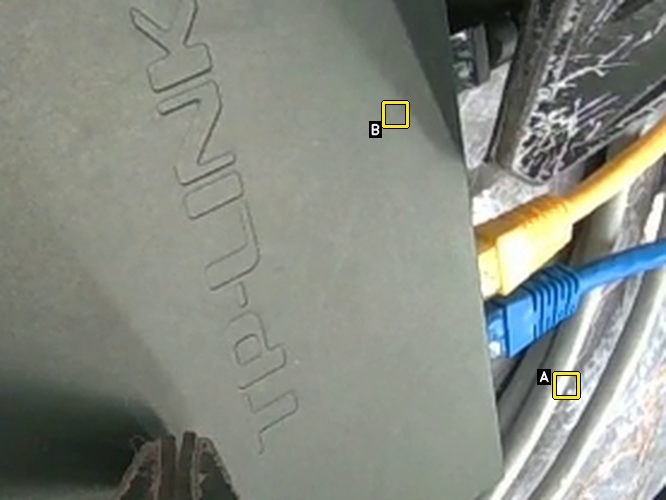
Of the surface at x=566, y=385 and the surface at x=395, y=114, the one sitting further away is the surface at x=566, y=385.
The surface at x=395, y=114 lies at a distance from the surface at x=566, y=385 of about 10.9 cm.
